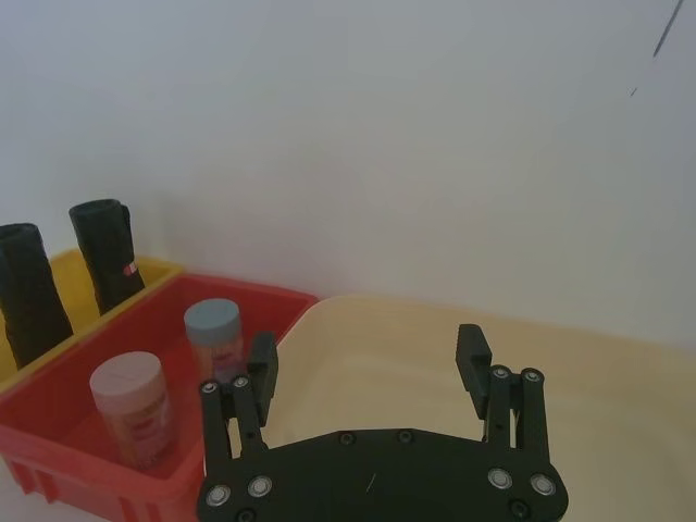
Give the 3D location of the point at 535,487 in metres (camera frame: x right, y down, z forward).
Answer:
(0.044, 0.054, 0.101)

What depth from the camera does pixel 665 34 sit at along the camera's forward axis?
27.6cm

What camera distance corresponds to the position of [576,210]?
1.111ft

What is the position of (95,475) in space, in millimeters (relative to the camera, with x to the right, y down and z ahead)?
(-156, 132, 259)

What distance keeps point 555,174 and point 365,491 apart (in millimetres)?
307

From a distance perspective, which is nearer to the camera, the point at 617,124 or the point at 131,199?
the point at 617,124

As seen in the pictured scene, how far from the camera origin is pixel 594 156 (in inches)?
12.57

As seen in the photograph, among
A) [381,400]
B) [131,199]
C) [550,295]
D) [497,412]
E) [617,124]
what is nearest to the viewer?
[497,412]

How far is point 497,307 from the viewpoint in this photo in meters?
0.395

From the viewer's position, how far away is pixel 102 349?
39.2 centimetres

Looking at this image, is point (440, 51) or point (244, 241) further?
point (244, 241)

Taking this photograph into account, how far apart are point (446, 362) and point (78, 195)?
486 mm

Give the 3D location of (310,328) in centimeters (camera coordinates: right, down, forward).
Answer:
(-3.8, 6.6, 41.1)

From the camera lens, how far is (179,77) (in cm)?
42.1

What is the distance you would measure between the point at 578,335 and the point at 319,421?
0.241 metres

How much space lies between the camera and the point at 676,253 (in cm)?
32.4

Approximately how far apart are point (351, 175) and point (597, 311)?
0.246 metres

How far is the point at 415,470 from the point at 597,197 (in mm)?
301

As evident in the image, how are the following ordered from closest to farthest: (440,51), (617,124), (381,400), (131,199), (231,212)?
(617,124) < (440,51) < (381,400) < (231,212) < (131,199)

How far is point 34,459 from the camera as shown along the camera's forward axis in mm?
268

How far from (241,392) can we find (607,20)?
32.6 cm

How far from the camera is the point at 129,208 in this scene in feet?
1.685

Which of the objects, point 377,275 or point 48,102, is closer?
point 377,275
